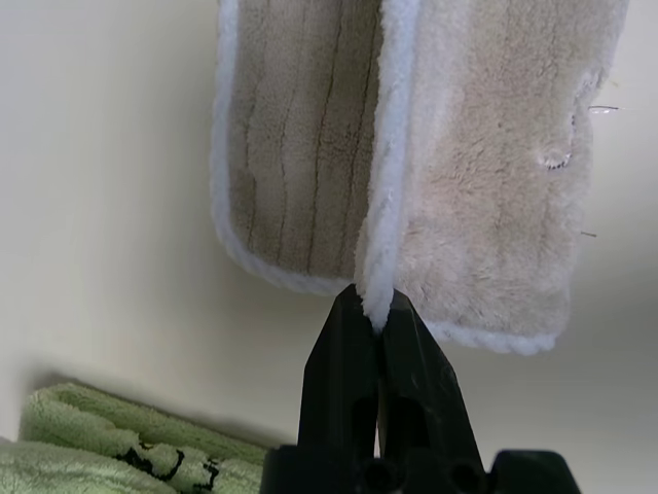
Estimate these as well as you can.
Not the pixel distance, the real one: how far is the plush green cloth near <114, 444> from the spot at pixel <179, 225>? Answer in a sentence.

The vector from the plush green cloth near <114, 444> to the spot at pixel <179, 225> has a length of 10.2 centimeters.

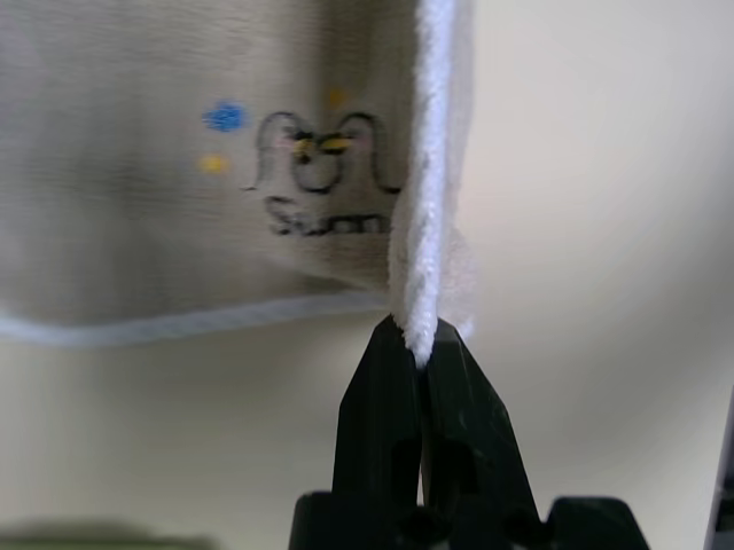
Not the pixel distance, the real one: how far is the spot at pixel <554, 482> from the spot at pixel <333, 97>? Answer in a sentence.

The vector from the spot at pixel <554, 482> to the spot at pixel <333, 97> has a length of 20.5 centimeters.

